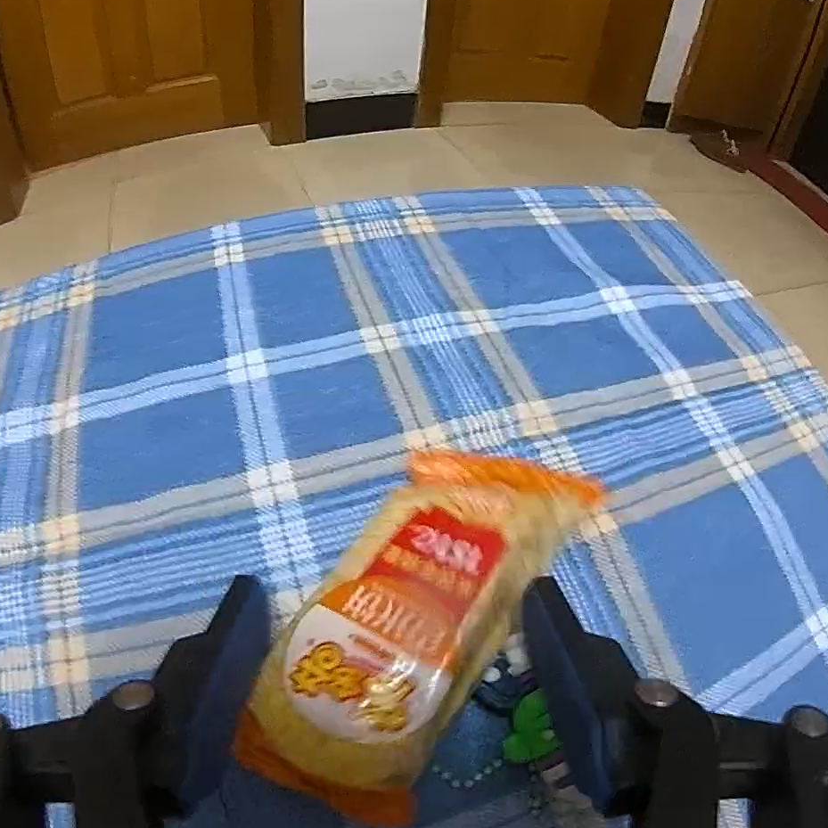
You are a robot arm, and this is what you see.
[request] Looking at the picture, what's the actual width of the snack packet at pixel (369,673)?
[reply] ~4.1 cm.
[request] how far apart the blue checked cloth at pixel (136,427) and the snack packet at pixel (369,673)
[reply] ~11.1 cm.
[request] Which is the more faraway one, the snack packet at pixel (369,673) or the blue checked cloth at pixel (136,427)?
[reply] The blue checked cloth.
